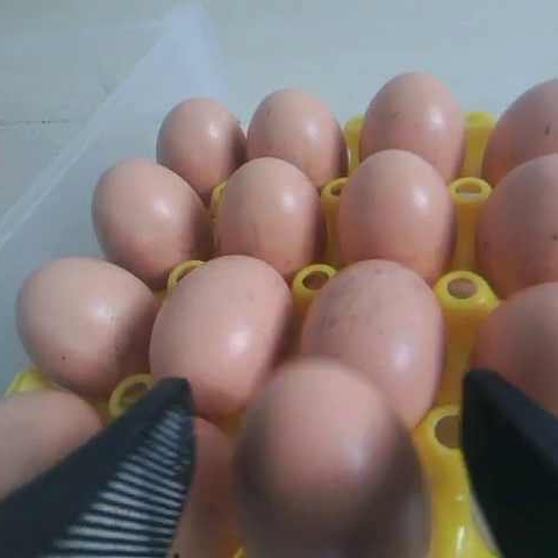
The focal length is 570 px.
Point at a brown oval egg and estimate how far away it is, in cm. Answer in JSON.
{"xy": [86, 313], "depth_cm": 18.0}
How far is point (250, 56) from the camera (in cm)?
41.1
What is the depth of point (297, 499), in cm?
10.8
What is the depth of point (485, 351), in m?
0.15
